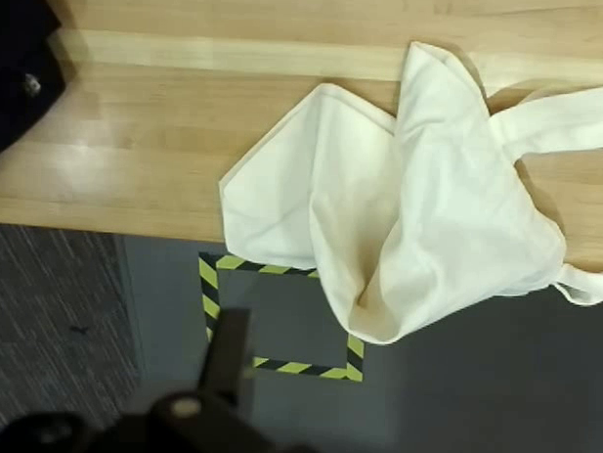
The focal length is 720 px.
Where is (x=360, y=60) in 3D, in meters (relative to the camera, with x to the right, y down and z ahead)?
(0.045, -0.126, 0.548)

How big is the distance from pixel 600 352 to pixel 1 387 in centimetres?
205.9

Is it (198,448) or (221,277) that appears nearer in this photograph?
(198,448)

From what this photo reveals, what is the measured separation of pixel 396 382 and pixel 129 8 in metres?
1.723

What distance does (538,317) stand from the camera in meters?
1.855

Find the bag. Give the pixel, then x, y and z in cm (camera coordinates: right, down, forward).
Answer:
(454, 204), at (11.6, -1.6, 53.9)

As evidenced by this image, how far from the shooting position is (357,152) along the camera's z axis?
0.573 m

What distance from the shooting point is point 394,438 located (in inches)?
88.75

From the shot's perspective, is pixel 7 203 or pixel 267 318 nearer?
pixel 7 203

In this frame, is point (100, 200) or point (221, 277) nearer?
point (100, 200)

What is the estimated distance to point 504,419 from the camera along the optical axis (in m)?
2.105

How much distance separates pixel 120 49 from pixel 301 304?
1511 millimetres

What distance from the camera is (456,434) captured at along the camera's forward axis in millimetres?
2188

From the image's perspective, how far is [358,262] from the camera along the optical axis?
59.7 cm

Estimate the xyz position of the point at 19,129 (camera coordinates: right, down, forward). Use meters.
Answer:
(-0.233, -0.080, 0.605)

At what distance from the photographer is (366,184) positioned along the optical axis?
0.593 meters

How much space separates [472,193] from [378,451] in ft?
6.340

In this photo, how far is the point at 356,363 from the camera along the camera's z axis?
210.6 centimetres
